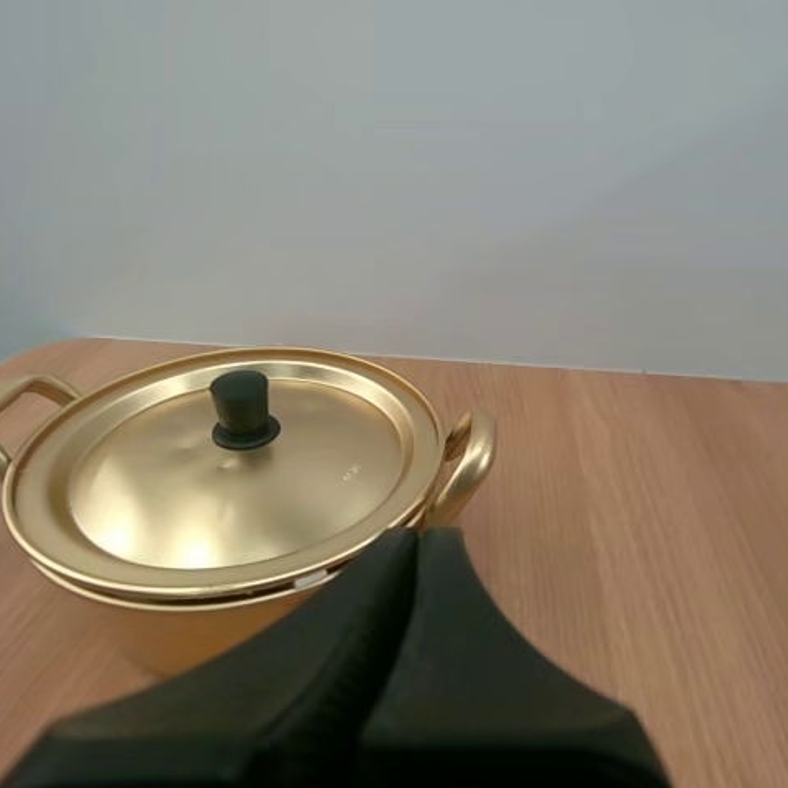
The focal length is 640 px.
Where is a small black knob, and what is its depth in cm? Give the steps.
Location: (245, 411)
Edges: (241, 369), (247, 448)
Size in the image = √((247 - 241)² + (448 - 369)²) = 79 px
True size ≈ 3.0 cm
Depth = focal length × true size / size in the image = 640 × 3.0 / 79 = 24.3 cm
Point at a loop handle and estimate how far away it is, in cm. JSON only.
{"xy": [467, 463], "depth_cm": 21.9}
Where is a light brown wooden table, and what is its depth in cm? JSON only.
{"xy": [744, 544], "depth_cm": 34.2}
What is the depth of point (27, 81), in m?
0.403
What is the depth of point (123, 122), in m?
0.416
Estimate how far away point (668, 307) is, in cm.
47.9
